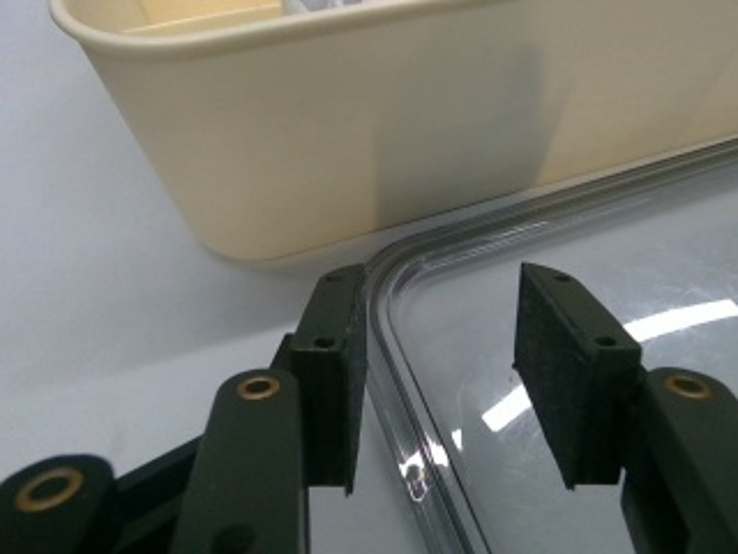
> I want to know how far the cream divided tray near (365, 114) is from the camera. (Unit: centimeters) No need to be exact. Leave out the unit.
12
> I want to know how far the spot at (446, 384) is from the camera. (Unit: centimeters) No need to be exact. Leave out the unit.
13
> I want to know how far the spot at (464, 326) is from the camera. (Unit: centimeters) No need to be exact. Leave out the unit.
15
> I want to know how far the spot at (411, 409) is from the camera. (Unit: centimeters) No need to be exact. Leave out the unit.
13
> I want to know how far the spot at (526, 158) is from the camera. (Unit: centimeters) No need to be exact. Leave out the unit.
15
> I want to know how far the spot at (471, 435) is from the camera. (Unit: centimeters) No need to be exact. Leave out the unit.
13
